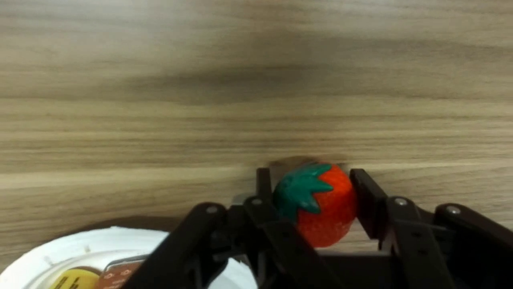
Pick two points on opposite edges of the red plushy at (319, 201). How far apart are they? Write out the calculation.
Actual span ~ 4.1 cm
Opposite edges: (289, 172), (349, 229)
Apparent span = sqrt((349 - 289)**2 + (229 - 172)**2) = 83 px
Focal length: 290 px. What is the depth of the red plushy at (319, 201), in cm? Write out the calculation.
Depth = focal length * actual span / apparent span = 290 * 4.1 / 83 = 14.3 cm
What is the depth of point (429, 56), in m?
0.156
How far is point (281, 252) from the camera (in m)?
0.087
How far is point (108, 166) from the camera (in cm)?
17.6
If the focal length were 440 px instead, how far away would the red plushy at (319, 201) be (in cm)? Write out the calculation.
Depth = focal length * actual span / apparent span = 440 * 4.1 / 83 = 21.7 cm
